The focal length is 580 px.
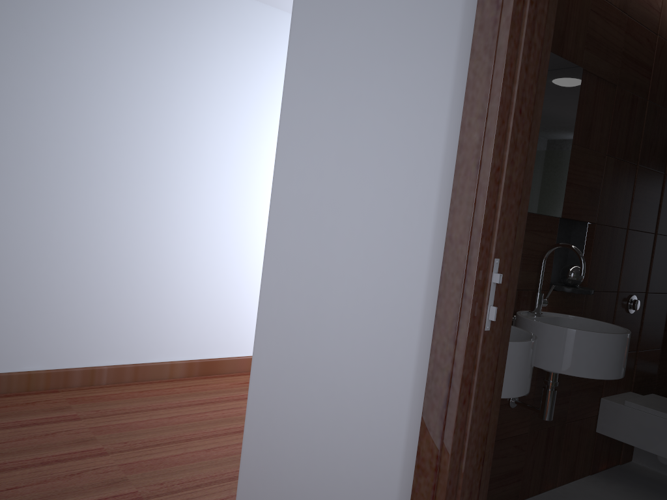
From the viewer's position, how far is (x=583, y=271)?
2.21 m

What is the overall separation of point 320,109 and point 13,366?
2510 mm

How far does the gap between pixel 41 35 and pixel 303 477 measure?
2684 millimetres

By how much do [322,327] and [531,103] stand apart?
2.43 ft

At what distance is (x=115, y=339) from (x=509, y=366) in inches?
99.9

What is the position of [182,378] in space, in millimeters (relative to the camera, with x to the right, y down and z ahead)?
(-967, 825, 3704)

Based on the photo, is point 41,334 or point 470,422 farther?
point 41,334

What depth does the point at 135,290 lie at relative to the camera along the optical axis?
3475 millimetres

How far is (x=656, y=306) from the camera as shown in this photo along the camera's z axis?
10.4ft

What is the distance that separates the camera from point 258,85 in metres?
3.82

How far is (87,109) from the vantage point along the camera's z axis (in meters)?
3.18

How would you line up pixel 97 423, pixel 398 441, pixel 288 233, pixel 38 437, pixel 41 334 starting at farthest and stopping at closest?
pixel 41 334, pixel 97 423, pixel 38 437, pixel 288 233, pixel 398 441

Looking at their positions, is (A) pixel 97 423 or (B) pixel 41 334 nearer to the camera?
(A) pixel 97 423

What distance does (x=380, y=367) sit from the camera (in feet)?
4.31

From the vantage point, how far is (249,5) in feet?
12.1

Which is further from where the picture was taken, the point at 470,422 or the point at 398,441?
the point at 398,441

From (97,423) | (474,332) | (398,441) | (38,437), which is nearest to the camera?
(474,332)

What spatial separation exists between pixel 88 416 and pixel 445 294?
243 cm

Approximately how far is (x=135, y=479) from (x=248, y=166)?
213cm

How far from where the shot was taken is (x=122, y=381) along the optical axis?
11.4ft

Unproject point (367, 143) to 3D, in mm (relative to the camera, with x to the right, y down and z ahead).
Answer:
(81, -257, 1393)

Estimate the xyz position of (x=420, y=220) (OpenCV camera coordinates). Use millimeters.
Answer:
(187, -64, 1244)

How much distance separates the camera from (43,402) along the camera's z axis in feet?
9.93
